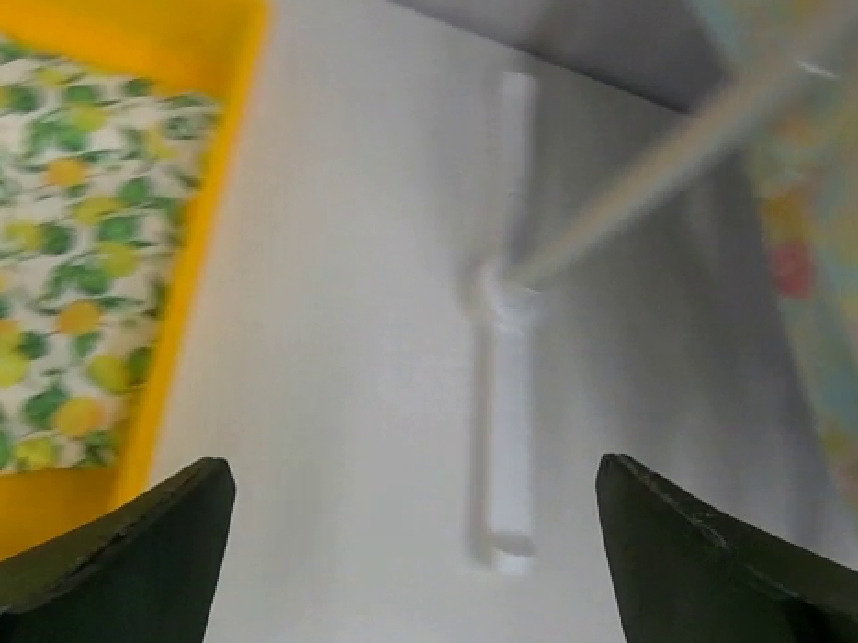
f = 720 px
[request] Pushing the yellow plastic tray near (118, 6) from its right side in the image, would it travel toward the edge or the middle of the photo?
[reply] The edge
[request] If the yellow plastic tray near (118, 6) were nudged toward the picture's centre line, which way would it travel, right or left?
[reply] Right
